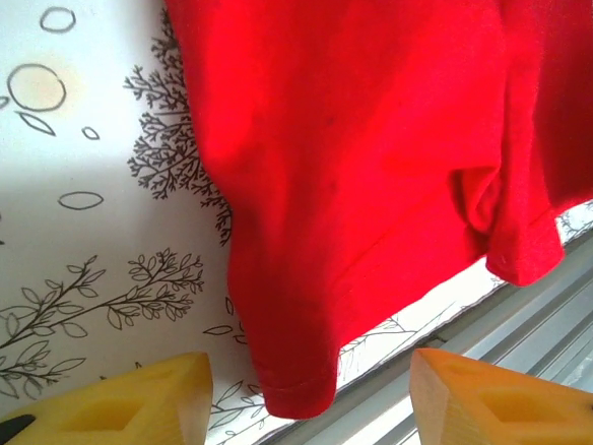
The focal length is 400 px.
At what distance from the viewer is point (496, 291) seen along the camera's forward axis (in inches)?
6.82

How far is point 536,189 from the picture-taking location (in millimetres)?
153

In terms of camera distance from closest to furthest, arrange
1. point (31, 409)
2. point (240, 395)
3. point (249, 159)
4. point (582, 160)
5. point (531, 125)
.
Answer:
point (31, 409)
point (249, 159)
point (240, 395)
point (531, 125)
point (582, 160)

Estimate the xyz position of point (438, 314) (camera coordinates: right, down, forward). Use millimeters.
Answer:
(55, 36, 152)

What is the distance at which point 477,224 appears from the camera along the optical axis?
0.464 ft

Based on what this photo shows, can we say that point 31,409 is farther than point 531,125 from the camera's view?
No

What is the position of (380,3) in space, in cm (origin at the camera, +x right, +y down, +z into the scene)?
(1.8, -4.7, 8.5)

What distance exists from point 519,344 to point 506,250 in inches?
3.02

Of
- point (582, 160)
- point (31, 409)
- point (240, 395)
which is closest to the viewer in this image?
point (31, 409)

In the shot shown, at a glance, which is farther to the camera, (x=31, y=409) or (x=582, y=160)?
(x=582, y=160)

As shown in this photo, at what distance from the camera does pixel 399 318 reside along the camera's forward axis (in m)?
0.14

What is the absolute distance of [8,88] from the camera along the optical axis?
0.241 ft

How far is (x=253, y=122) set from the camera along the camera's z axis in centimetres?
8.7

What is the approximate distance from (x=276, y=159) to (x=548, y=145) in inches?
5.64

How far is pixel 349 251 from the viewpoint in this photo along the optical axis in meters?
0.11

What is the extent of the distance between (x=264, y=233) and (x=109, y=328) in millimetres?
40

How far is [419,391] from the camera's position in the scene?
0.284 feet

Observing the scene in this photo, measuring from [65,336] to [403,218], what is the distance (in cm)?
9.8

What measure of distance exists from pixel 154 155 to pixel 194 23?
0.03 metres

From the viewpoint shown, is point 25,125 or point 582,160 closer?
point 25,125

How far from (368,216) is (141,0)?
78 millimetres

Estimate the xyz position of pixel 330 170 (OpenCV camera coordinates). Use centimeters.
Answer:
(0.8, -1.2, 9.0)

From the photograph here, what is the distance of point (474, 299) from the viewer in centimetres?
16.4
